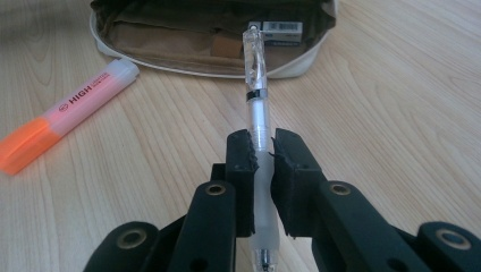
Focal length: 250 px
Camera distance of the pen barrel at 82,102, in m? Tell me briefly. Along the camera's viewing axis, the pen barrel at 82,102 is 0.190 m out.
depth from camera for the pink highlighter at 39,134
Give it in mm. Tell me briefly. The pink highlighter at 39,134 is at a depth of 177 mm.
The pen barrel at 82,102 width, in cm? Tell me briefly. The pen barrel at 82,102 is roughly 2.2 cm across.
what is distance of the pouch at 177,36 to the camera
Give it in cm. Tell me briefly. The pouch at 177,36 appears at a camera distance of 22.9 cm.
